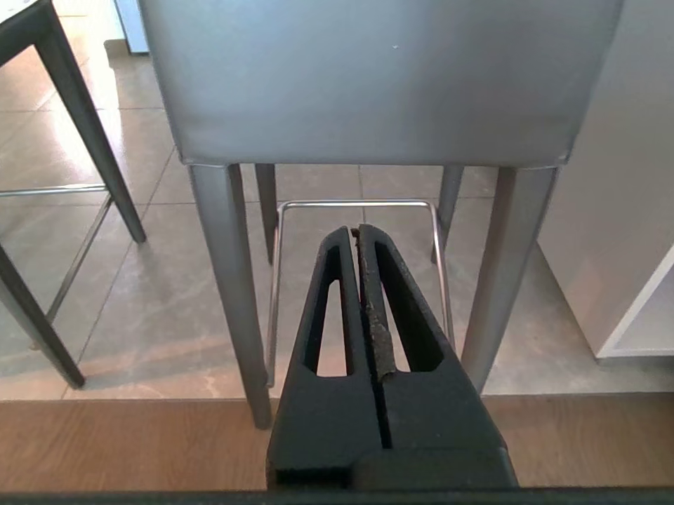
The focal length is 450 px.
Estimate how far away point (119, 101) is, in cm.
180.4
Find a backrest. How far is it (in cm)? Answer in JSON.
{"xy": [308, 81], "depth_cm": 39.0}
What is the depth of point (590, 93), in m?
0.390
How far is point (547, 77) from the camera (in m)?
0.376
